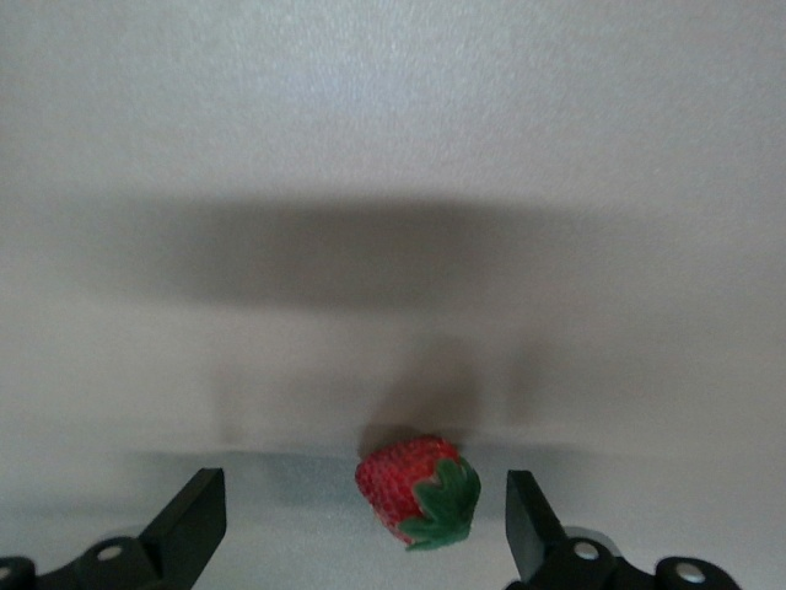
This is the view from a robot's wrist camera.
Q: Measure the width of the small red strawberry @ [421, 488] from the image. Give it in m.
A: 0.030 m
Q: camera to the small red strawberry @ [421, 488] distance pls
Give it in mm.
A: 135 mm
